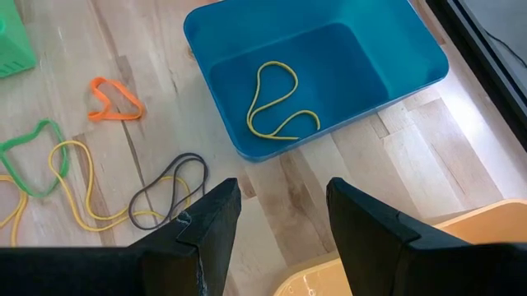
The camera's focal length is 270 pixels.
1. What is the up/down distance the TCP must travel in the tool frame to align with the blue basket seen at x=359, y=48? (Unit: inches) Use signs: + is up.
2.1
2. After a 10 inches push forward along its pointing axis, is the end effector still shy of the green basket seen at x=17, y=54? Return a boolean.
false
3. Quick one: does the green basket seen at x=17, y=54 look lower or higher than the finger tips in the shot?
higher
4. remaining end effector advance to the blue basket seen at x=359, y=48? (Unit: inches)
8.1
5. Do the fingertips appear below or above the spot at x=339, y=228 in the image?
above
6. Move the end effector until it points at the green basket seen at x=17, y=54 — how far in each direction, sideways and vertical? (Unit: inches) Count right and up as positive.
(-8.6, 1.9)
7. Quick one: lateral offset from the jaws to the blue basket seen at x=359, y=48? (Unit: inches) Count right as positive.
3.6
